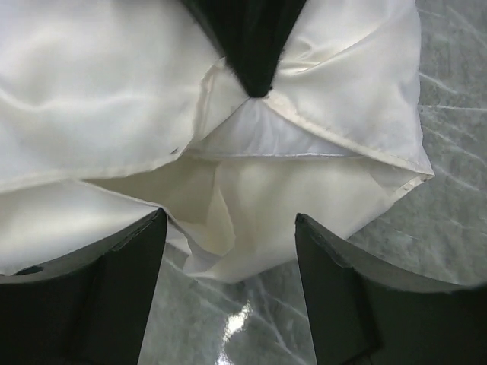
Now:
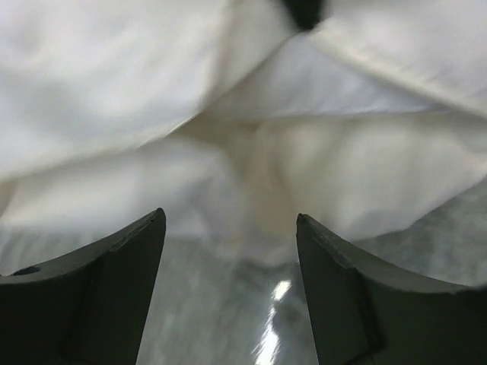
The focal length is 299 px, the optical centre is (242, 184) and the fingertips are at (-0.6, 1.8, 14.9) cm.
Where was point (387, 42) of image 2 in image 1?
[313, 110]
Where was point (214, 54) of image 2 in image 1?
[195, 110]
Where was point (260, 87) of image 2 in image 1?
[224, 135]
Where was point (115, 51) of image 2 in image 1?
[107, 104]
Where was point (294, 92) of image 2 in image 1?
[250, 139]
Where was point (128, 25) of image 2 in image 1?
[120, 85]
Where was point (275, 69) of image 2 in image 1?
[236, 123]
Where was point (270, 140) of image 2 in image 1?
[226, 176]
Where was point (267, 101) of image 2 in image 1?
[229, 145]
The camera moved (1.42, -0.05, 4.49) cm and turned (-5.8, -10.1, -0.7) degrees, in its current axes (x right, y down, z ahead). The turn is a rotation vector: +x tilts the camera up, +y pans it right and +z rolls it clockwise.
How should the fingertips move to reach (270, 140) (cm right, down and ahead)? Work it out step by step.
Same point in image 1: (226, 176)
Lens distortion: small
Without the rotation = (226, 176) rotated by (5.8, 10.1, 0.7) degrees = (279, 145)
Shift in x = 279 - 270 = 9 px, too small to triangulate
Depth by eye ~ 24.5 cm
Right of the camera = (x - centre x) * depth / focal length = (270 - 242) * 24.5 / 299 = 2.3 cm
Down from the camera = (y - centre y) * depth / focal length = (140 - 184) * 24.5 / 299 = -3.6 cm
Offset = (right, down, depth) - fingertips = (2.3, -3.6, 24.5) - (-0.6, 1.8, 14.9) = (2.9, -5.4, 9.6) cm
If I closed now, would that point be between the fingertips? no
